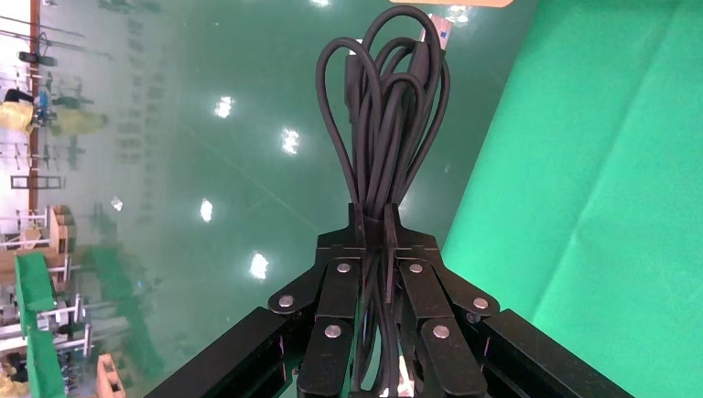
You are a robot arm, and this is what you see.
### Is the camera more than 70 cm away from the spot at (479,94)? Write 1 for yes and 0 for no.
0

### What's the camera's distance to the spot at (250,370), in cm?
8.9 cm

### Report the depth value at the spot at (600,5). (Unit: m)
0.346 m

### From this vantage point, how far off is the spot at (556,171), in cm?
37.2 cm

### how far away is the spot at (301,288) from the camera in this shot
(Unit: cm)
11.4 cm

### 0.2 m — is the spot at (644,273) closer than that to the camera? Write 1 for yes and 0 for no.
0

